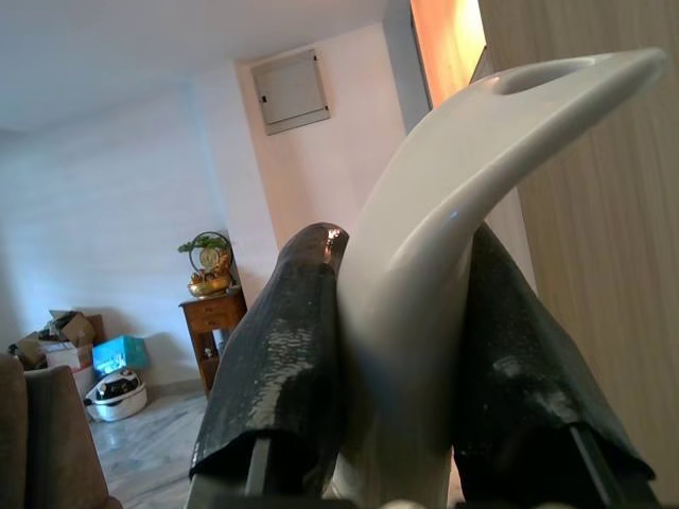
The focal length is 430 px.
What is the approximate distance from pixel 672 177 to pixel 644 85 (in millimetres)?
772

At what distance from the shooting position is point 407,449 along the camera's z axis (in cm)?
6.7

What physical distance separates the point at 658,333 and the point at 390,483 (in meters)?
0.853

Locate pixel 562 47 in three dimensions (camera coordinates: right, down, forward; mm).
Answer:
(363, -323, 683)

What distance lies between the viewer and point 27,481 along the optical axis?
2.964 ft

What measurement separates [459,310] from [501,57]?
2.510 ft

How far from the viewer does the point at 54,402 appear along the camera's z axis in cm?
100.4

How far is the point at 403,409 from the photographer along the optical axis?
0.209ft

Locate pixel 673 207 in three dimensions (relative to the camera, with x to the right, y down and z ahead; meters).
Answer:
(0.546, -0.067, 0.689)

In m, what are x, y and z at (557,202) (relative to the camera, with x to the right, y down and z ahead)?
(0.373, -0.079, 0.720)

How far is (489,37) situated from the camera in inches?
27.69

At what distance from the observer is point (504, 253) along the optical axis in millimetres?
73

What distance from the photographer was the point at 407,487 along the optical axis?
0.228 feet

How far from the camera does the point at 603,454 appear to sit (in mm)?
78

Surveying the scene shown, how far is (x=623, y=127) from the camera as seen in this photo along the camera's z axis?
0.683 m
